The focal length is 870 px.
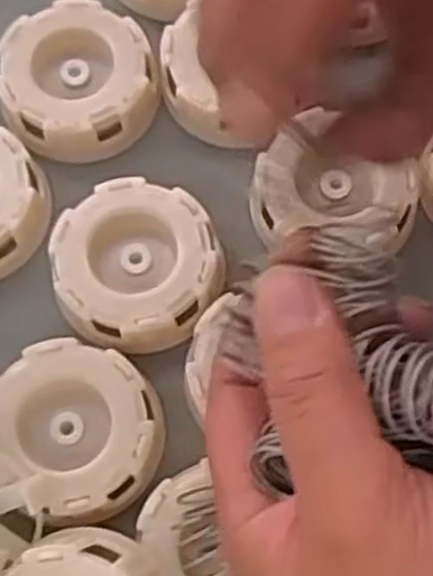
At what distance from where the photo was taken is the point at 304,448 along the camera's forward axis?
0.19m

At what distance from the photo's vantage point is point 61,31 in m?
0.36

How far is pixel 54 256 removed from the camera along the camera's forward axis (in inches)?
12.56

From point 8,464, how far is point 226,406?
8.9cm

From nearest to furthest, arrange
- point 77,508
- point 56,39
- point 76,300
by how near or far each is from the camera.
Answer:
point 77,508, point 76,300, point 56,39

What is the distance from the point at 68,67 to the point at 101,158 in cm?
3.7

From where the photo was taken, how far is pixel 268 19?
0.689ft

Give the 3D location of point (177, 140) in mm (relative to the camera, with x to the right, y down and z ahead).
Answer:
(-15, -59, 359)

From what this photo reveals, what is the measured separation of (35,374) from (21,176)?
0.08 metres

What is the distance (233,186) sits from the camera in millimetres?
353

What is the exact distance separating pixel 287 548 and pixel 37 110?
20.5cm

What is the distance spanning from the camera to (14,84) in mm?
345

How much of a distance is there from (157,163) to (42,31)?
0.07 metres

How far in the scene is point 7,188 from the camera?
32.7 cm

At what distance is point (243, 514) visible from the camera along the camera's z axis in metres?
0.22

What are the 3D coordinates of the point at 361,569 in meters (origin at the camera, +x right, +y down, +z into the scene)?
(0.032, 0.062, 0.186)

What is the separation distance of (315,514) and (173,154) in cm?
20.1

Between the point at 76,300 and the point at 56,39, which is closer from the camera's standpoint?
the point at 76,300

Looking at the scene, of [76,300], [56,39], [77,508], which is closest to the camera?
[77,508]

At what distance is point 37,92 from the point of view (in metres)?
0.34

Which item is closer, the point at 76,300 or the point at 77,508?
the point at 77,508

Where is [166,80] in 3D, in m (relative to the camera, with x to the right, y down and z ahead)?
(-0.020, -0.082, 0.356)
